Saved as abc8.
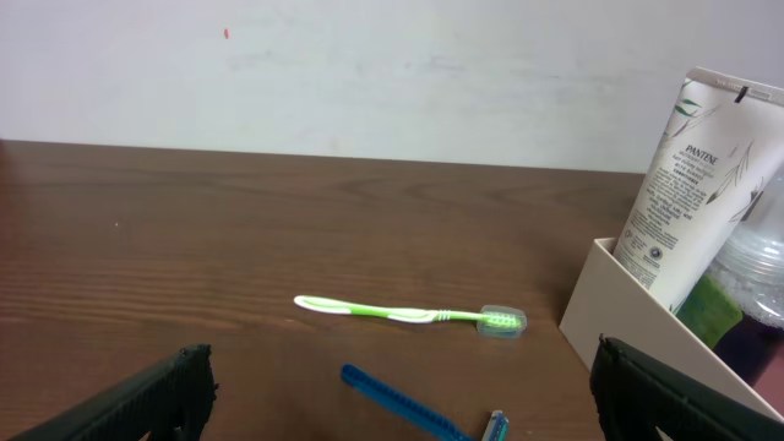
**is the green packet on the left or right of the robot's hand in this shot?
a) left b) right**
b

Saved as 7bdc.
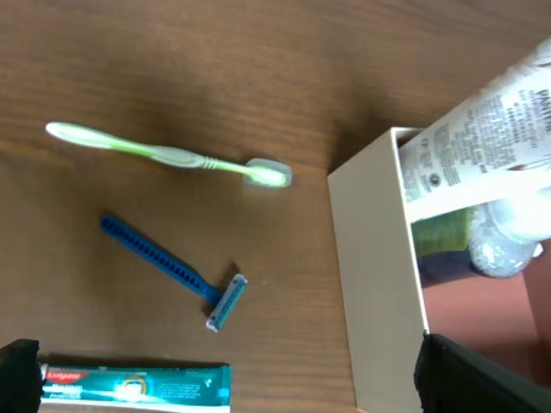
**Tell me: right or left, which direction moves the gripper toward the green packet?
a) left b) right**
a

